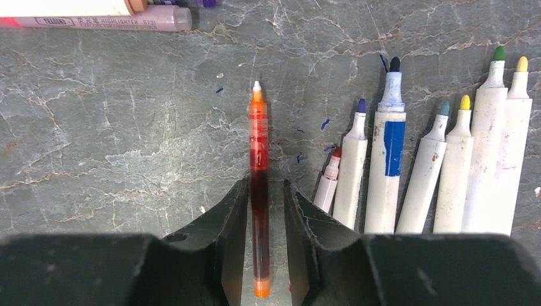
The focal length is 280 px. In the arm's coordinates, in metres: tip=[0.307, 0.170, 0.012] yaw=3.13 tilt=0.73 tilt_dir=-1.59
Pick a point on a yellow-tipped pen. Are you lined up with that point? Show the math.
Yellow-tipped pen: at (464, 102)
Where the gripper would land if it went straight down: (266, 184)
Gap right in the image ≈ 0.100 m
Gap up in the image ≈ 0.044 m
Image right, in the arm's axes = (cos(yaw), sin(yaw)) = (cos(3.13), sin(3.13)) = (-1.000, 0.012)
Image up, in the arm's axes = (-sin(yaw), cos(yaw)) = (-0.012, -1.000)
Move = gap right · image right + gap up · image up = 0.100 · (-1.000, 0.012) + 0.044 · (-0.012, -1.000) = (-0.101, -0.043) m
Goal = tip + move = (0.307, 0.170) + (-0.101, -0.043) = (0.206, 0.127) m
Distance to move = √((-0.101)² + (-0.043)²) = 0.110 m
Lined up (within 0.02 m)? 0.110 ≥ 0.02, so no
